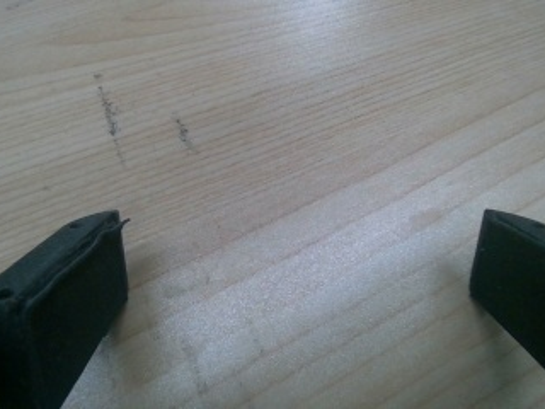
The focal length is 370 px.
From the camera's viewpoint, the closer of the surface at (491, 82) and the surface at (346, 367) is the surface at (346, 367).
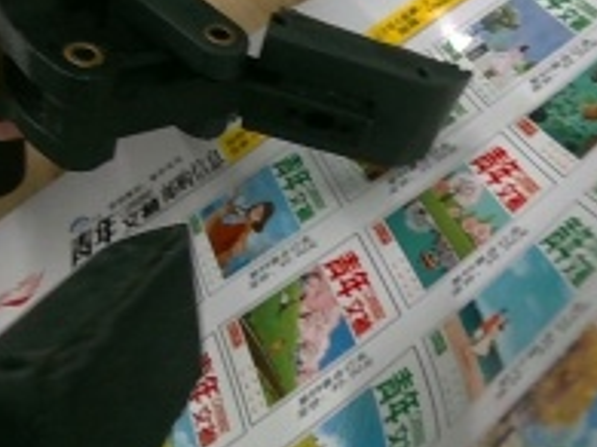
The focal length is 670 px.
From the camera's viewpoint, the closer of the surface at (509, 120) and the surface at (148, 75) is the surface at (148, 75).
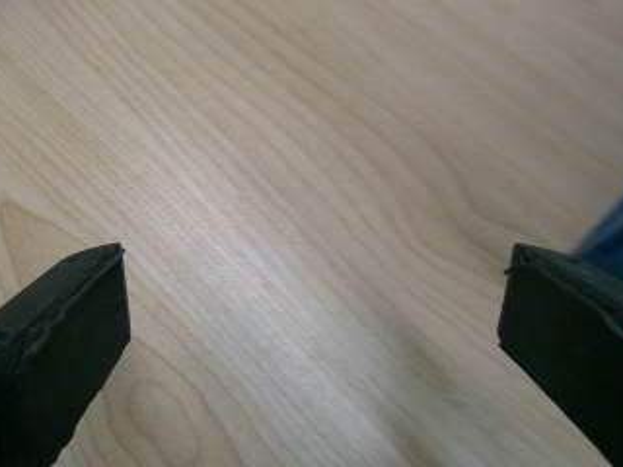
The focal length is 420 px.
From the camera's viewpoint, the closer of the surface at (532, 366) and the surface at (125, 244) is the surface at (532, 366).
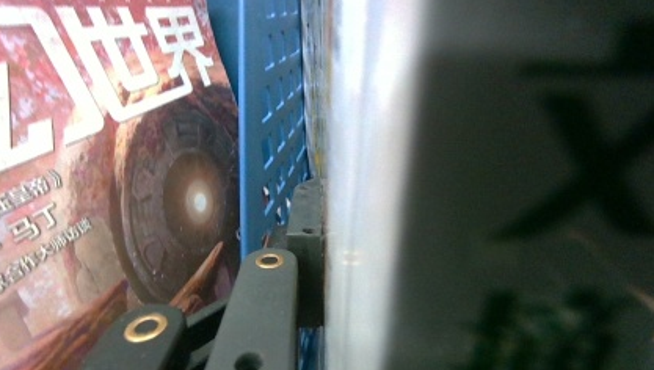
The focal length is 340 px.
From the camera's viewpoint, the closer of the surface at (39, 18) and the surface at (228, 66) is the surface at (39, 18).
